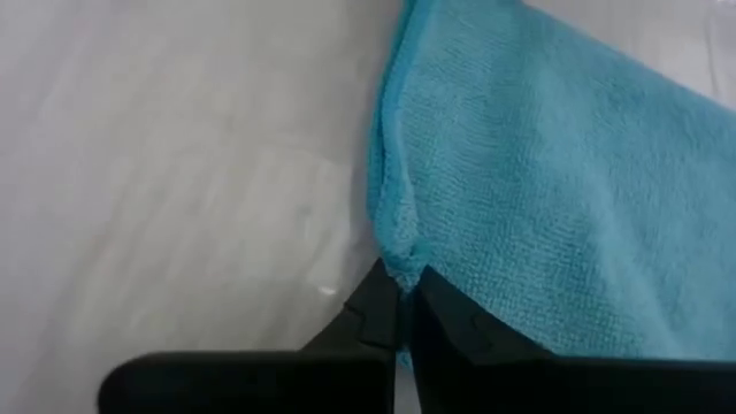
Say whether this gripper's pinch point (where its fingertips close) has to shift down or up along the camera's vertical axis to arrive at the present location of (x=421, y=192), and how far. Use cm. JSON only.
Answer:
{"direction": "up", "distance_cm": 2.3}

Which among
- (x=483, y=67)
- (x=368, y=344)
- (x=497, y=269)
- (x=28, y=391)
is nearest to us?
(x=368, y=344)

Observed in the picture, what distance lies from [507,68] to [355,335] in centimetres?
11.8

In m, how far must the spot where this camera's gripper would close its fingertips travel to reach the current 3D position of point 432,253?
0.010

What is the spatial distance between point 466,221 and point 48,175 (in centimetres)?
11.3

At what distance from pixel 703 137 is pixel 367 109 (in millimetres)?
138

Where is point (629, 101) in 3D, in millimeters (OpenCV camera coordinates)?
(104, -42, 147)

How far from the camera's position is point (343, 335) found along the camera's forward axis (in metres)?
0.063

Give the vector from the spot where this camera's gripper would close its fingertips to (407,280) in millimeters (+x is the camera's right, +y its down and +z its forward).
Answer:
(-1, -1, -18)

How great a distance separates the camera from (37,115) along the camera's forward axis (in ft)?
0.309

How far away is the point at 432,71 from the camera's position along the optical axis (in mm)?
131

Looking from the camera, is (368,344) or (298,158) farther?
(298,158)

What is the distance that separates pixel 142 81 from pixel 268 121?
3.6cm

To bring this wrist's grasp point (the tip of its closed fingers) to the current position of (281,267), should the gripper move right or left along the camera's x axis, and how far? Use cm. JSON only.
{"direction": "left", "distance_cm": 3.4}

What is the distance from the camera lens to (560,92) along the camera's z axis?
139 mm

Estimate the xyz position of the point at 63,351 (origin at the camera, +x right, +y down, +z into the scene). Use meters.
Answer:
(-0.069, 0.033, 0.084)

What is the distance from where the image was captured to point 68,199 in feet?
0.300

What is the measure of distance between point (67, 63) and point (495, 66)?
0.134 metres

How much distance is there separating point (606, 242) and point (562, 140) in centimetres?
3.8

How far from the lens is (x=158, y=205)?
3.82 inches

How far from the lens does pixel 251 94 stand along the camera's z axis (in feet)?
0.366

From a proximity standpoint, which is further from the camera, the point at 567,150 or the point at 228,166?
the point at 567,150

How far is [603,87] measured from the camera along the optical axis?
14.6 cm

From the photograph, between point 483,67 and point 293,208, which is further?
point 483,67

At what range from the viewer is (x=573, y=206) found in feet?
0.405

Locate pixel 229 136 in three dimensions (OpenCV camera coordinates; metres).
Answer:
(-0.039, -0.021, 0.107)

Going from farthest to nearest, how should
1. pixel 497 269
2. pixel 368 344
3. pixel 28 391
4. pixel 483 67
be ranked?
pixel 483 67
pixel 497 269
pixel 28 391
pixel 368 344
